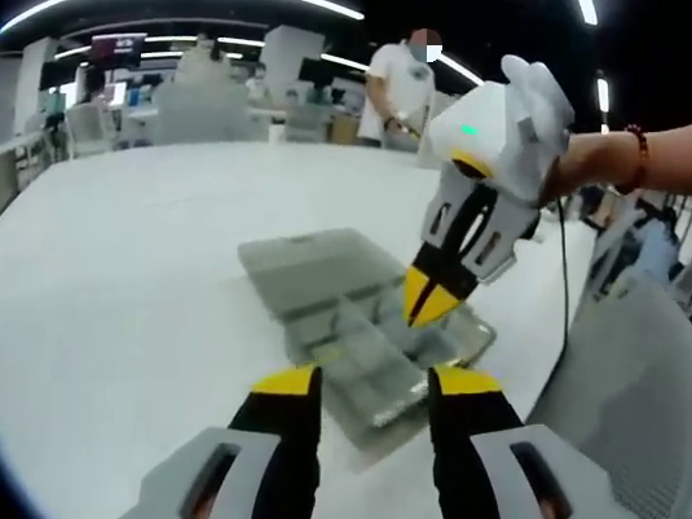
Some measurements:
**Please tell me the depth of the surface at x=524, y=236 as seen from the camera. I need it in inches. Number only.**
6.2

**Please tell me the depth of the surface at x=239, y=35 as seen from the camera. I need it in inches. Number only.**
137.8

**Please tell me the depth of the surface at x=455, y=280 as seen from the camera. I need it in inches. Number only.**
7.3

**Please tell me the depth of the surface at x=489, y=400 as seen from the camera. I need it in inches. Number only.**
2.9

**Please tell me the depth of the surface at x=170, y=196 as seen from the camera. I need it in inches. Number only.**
18.1

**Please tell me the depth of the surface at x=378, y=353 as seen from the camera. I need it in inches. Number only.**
7.7

